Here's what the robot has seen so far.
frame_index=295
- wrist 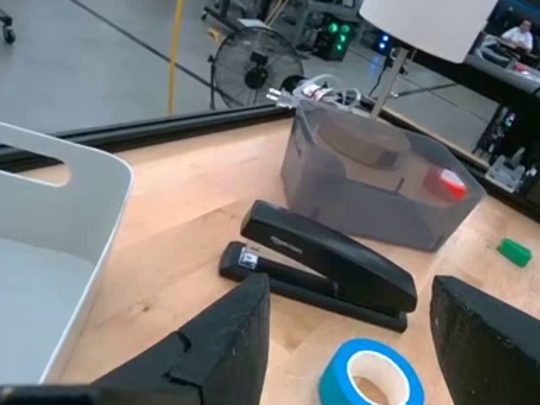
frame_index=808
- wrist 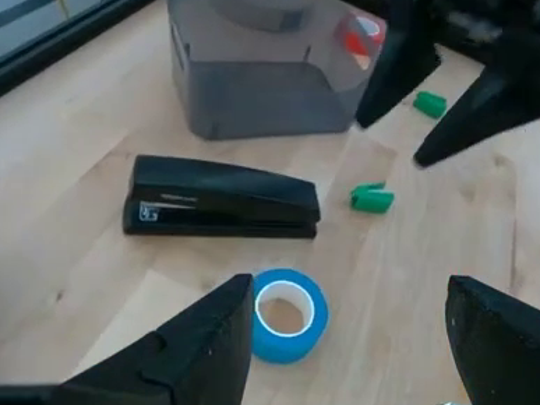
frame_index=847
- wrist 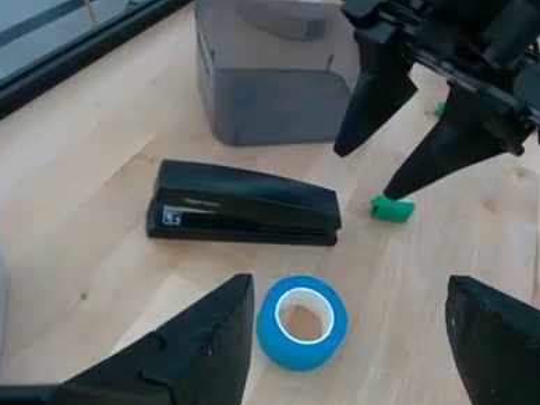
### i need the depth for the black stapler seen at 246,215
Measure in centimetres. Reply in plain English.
The camera is 35.1 centimeters from the black stapler seen at 246,215.

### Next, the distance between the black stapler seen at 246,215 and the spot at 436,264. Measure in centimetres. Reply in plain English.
I get 17.8 centimeters.

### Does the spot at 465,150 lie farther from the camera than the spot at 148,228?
no

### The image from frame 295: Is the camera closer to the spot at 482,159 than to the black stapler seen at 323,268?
no

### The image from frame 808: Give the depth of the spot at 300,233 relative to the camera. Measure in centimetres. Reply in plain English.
38.2 centimeters from the camera.

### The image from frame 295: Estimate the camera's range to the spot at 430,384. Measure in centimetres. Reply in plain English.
Maybe 31.6 centimeters.

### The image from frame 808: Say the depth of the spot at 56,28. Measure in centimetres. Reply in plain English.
Somewhere near 46.7 centimeters.

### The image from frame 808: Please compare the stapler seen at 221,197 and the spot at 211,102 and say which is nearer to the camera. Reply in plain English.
the stapler seen at 221,197

